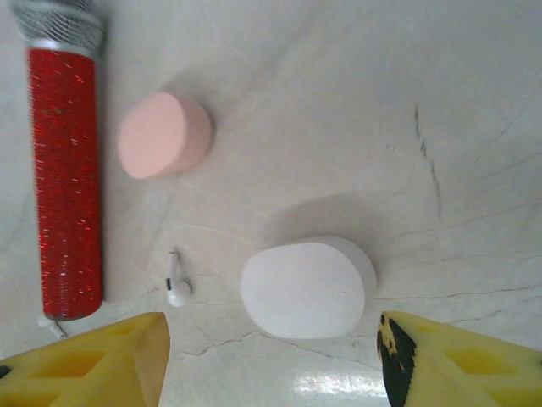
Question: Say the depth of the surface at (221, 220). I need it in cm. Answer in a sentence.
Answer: The surface at (221, 220) has a depth from the camera of 19.0 centimeters.

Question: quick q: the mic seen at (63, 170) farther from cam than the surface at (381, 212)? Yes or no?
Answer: Yes

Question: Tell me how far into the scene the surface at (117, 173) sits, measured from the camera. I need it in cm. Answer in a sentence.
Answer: The camera is separated from the surface at (117, 173) by 24.2 centimeters.

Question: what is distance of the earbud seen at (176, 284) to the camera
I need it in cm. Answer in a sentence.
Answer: From where the picture was taken, the earbud seen at (176, 284) is about 20.2 centimeters away.

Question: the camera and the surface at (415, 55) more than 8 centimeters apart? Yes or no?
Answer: Yes

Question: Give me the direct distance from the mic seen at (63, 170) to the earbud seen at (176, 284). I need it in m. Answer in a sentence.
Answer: The estimated distance from the earbud seen at (176, 284) to the mic seen at (63, 170) is 0.110 meters.

